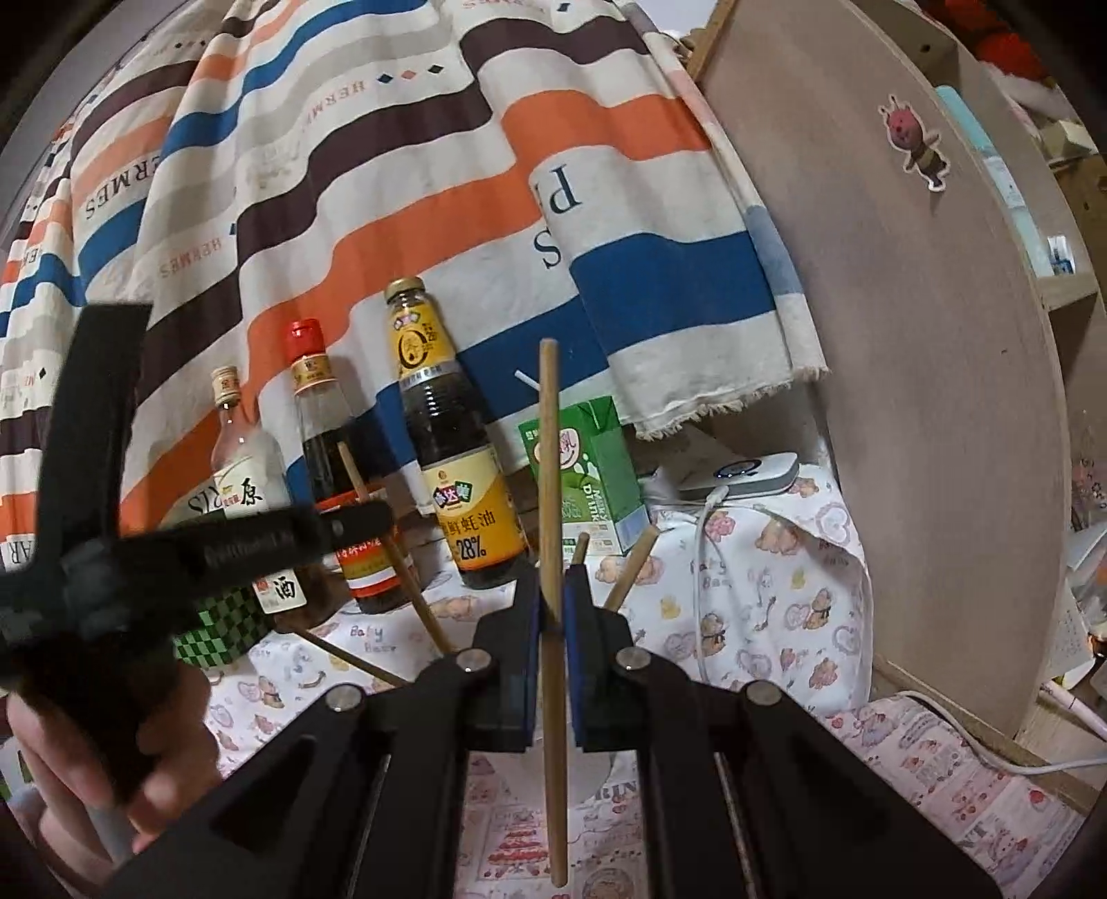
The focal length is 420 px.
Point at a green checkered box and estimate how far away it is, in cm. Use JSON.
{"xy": [232, 619], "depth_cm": 28.1}
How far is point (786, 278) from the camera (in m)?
0.227
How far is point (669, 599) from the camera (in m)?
0.284
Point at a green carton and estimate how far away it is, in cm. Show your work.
Location: (601, 497)
Edge pixels: (600, 398), (606, 554)
Size in the image = √((606 - 600)² + (554 - 398)²) = 156 px
Real size ≈ 10.8 cm
Distance from the camera = focal length · real size / size in the image = 420 · 10.8 / 156 = 29.1 cm
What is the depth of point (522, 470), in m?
0.358
